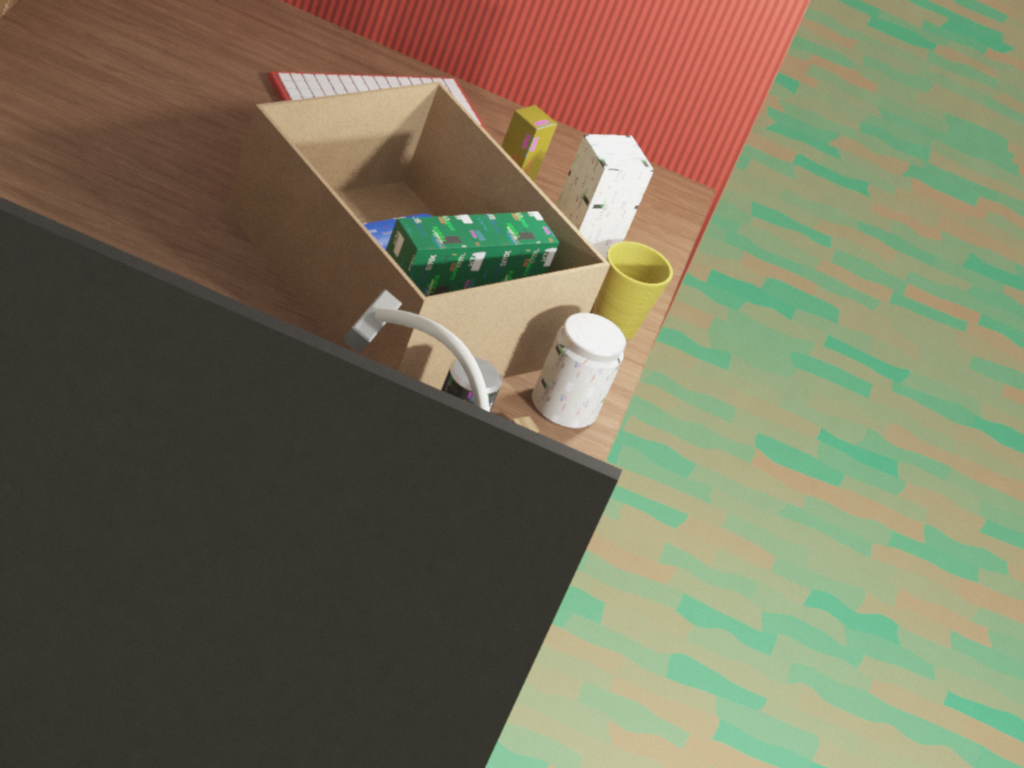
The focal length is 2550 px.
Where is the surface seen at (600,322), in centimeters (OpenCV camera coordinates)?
(11.2, -7.8, 322.7)

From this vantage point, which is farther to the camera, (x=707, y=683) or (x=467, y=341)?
(x=707, y=683)

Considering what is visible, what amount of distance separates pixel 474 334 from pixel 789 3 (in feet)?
2.548

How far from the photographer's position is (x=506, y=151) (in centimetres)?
342.4

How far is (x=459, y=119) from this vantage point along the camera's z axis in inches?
135.22

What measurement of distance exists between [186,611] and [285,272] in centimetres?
53.2

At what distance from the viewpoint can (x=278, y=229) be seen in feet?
10.788

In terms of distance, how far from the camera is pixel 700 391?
4552mm

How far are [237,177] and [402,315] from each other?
0.636 m

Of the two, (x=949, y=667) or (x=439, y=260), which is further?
(x=949, y=667)

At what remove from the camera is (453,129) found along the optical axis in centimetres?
344.8

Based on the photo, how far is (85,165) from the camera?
3.354 metres

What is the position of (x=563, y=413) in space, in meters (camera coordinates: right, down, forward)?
(0.065, 0.037, 3.232)

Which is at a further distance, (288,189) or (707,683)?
(707,683)

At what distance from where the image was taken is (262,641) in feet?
9.706

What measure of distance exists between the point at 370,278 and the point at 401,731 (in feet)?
1.854

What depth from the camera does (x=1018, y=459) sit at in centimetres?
470.5
